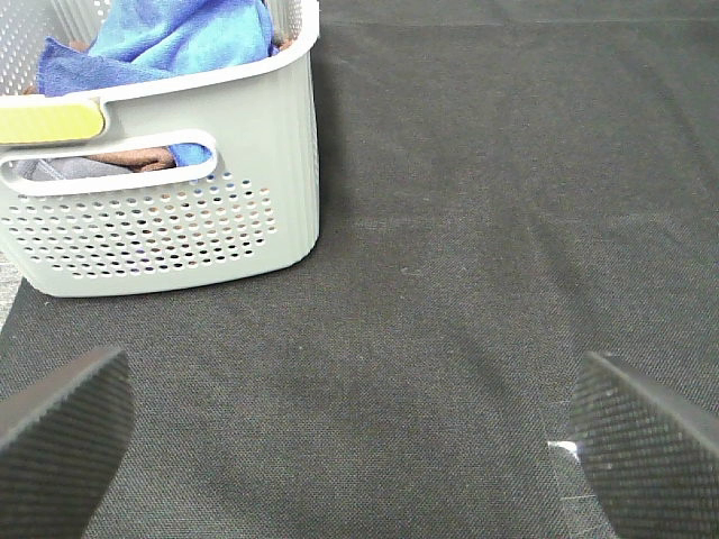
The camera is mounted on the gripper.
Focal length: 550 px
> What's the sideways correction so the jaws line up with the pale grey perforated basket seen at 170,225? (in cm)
Left by 12.2 centimetres
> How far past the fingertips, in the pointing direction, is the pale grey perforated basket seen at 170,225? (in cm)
25.5 centimetres
